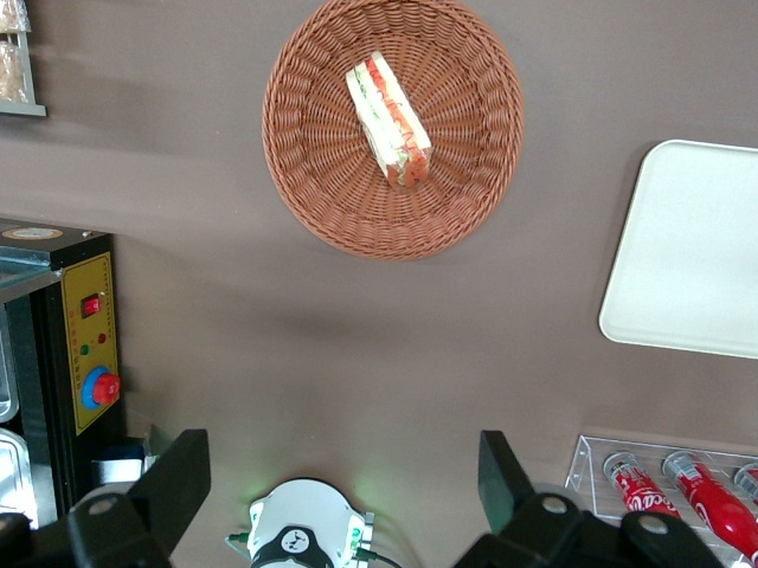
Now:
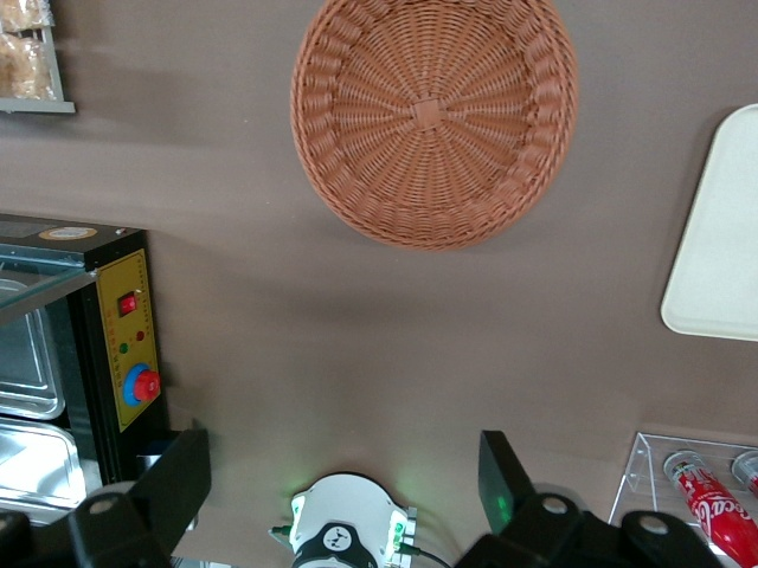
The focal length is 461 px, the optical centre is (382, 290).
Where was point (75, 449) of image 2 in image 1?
[26, 454]
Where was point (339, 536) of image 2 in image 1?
[297, 539]
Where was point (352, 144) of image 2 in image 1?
[319, 159]
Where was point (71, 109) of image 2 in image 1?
[42, 112]
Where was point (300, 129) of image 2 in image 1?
[270, 142]
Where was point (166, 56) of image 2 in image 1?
[142, 67]
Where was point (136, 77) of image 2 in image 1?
[111, 85]
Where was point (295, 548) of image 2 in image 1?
[253, 553]
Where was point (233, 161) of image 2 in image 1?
[204, 170]
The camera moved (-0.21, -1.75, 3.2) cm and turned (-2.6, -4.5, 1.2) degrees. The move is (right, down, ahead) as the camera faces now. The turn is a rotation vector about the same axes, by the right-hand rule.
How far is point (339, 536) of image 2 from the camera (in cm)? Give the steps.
In image 1: (297, 539)
Lens distortion: small
Without the rotation = (297, 539) rotated by (2.6, 4.5, -1.2) degrees = (340, 511)
Disparity in y = 511 - 536 = -25 px
Pixels from centre = 511 - 290 = 221 px
Depth = (focal length · move down - pixels from centre · move ahead) / disparity = (461 · (-1.75) - 221 · 3.2) / (-25) = (-806.75 - 707.2) / (-25) = -1513.95 / (-25) = 60.6 cm
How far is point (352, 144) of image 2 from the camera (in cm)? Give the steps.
In image 1: (319, 159)
Lens distortion: small
Without the rotation = (319, 159) rotated by (2.6, 4.5, -1.2) degrees = (352, 138)
Disparity in y = 138 - 144 = -6 px, too small to triangulate
Depth by eye ≈ 53.4 cm
